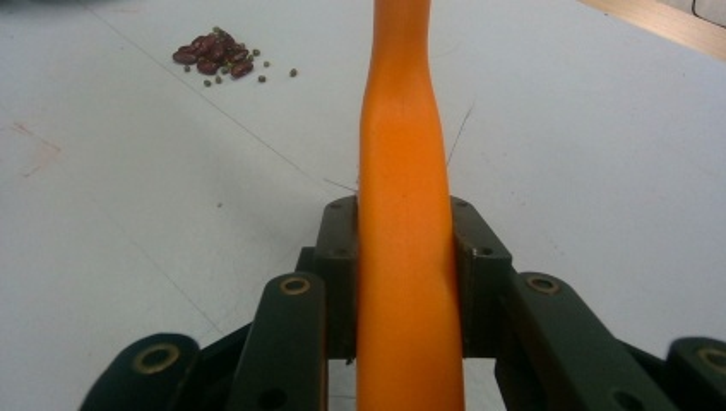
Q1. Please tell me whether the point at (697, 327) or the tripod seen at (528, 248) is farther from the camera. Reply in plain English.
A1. I don't see any tripod in this image.

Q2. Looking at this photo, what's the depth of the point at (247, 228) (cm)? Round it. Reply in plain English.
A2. The point at (247, 228) sits about 20 centimeters away.

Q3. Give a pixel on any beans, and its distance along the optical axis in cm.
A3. (214, 55), 26 centimeters

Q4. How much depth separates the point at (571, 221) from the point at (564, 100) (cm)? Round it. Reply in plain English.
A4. by 5 centimeters

